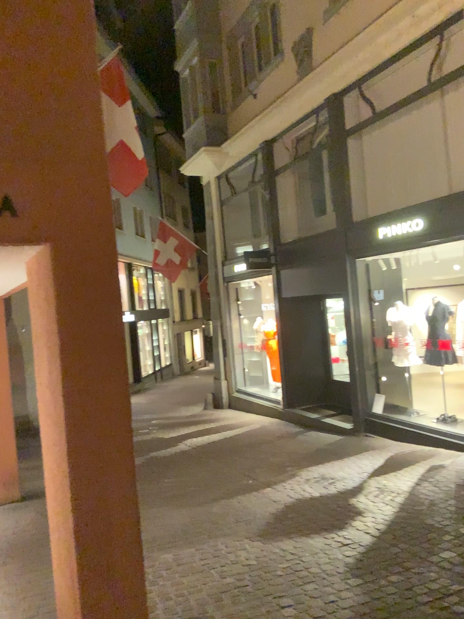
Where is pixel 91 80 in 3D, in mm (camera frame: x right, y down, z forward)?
(-625, -1002, 2314)

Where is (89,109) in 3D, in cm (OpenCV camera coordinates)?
(-63, -87, 230)

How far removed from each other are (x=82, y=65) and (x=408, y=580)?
3.56 m

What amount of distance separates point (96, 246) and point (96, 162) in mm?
385

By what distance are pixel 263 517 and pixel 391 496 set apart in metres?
1.25

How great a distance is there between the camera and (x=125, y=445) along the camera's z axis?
231 cm

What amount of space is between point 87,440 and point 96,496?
25 centimetres

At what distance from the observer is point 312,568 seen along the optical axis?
11.9ft

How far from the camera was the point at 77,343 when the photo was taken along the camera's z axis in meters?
2.25

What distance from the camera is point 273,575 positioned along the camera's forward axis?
357cm

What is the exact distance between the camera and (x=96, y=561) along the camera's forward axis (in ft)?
7.33

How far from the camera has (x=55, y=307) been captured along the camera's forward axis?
2291 millimetres

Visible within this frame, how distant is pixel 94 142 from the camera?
7.57 feet

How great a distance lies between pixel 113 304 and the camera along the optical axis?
2.32 meters

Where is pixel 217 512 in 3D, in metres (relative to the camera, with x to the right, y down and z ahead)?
(-0.13, 2.03, 4.99)

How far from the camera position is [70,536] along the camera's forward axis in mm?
2252

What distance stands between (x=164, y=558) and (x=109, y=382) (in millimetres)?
2450

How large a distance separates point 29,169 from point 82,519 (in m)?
1.51
